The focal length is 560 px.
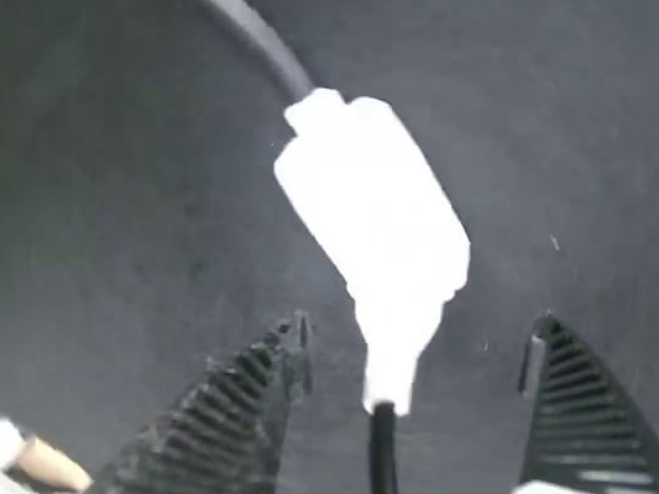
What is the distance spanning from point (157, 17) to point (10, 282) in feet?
0.34

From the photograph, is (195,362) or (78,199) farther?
(195,362)

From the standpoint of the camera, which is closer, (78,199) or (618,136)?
(618,136)

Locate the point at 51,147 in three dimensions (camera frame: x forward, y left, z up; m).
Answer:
(0.160, 0.077, 0.028)

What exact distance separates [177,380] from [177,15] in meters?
0.12

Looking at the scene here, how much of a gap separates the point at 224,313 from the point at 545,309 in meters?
0.10

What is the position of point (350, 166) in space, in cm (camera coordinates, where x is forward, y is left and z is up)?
(13.8, -0.5, 2.0)

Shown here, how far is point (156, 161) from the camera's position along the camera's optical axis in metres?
0.16

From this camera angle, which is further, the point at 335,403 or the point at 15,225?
the point at 335,403

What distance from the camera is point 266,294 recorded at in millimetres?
176

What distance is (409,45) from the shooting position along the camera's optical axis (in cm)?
13.3

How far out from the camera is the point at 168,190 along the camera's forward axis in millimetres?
162

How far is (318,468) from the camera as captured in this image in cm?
21.4

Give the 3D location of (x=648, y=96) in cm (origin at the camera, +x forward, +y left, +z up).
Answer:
(13.2, -7.6, 3.6)

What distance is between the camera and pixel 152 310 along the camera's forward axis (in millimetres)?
185

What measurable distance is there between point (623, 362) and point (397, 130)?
0.10 m

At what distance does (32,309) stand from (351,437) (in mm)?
118

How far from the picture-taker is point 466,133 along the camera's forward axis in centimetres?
14.2

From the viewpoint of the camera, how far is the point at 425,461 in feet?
0.67

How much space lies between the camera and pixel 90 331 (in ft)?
0.63

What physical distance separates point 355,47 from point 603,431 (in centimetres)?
9.8

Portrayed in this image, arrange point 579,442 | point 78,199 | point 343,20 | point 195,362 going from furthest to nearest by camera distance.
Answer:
point 195,362
point 78,199
point 343,20
point 579,442

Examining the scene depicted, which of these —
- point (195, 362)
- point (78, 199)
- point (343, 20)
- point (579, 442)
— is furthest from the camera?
point (195, 362)
